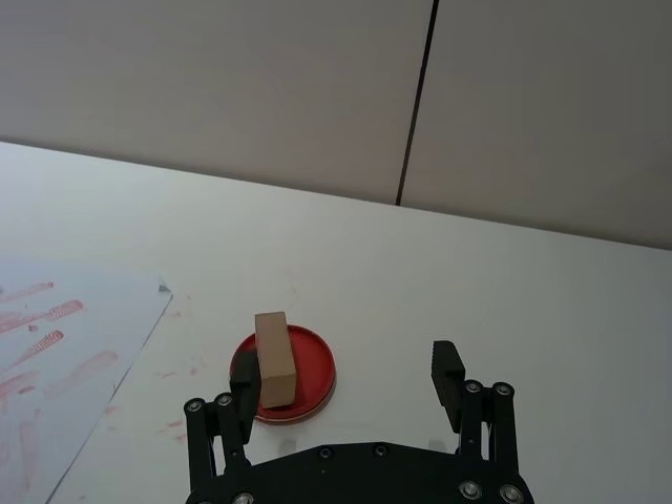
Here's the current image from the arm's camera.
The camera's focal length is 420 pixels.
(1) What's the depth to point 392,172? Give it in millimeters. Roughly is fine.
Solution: 398 mm.
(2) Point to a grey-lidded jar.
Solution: Not in the image.
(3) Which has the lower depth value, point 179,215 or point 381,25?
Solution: Point 381,25.
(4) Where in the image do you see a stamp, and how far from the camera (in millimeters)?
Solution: 273,356, 223 mm
